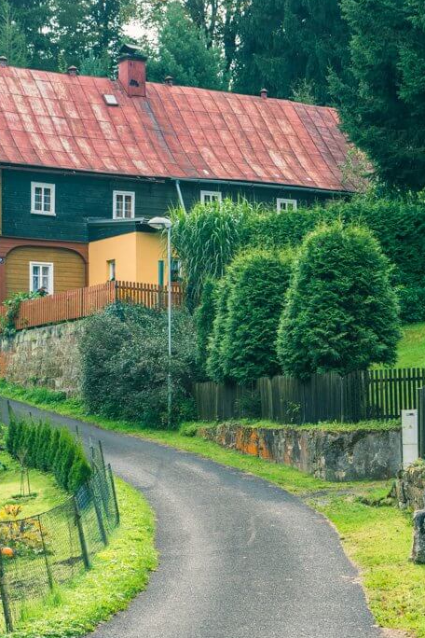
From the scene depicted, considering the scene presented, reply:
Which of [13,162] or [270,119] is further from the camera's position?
[270,119]

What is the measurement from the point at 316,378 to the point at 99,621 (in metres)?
12.7

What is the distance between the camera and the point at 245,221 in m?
38.4

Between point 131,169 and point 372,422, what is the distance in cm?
2314

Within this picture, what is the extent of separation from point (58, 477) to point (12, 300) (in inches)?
635

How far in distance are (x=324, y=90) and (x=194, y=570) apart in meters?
44.4

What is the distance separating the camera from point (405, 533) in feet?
61.7

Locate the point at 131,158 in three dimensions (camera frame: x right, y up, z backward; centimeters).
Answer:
(-297, 590, -4712)

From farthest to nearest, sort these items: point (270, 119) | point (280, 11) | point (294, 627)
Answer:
1. point (280, 11)
2. point (270, 119)
3. point (294, 627)

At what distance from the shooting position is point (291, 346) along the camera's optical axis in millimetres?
28012

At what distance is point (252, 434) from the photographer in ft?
95.4

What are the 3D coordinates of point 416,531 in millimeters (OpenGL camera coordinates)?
(2680, -2791, -16769)

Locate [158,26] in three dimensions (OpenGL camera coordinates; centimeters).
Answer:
(-291, 1577, -6962)

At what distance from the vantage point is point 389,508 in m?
21.1

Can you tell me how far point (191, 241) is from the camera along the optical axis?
3808 centimetres

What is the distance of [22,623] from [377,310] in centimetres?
1402

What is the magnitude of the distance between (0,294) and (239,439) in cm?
1700

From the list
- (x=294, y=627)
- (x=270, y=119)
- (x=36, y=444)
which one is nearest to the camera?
(x=294, y=627)

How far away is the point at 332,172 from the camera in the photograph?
51.0 meters

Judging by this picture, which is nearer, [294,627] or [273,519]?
[294,627]

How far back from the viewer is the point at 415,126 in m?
38.8

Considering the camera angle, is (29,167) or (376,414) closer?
(376,414)

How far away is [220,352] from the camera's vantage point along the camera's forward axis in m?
31.6
